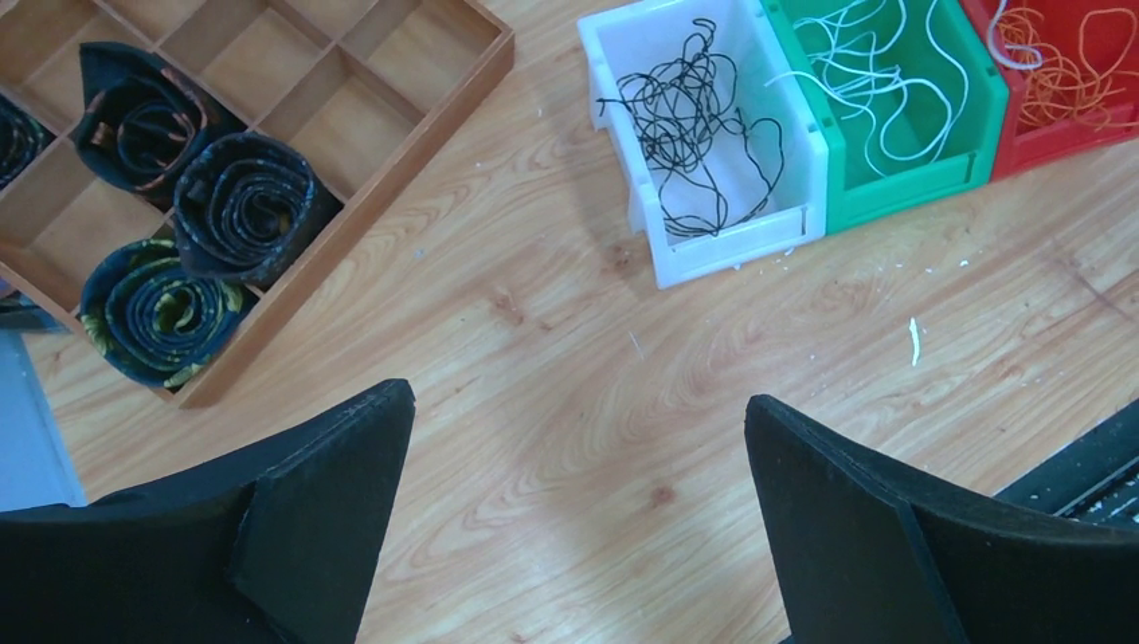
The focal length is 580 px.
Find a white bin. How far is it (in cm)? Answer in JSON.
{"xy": [634, 34], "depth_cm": 39.1}
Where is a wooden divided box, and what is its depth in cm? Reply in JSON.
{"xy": [353, 77], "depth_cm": 44.0}
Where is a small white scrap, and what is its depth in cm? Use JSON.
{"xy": [915, 338], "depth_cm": 40.5}
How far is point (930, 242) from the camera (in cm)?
42.0
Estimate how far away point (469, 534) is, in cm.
38.8
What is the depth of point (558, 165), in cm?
44.4
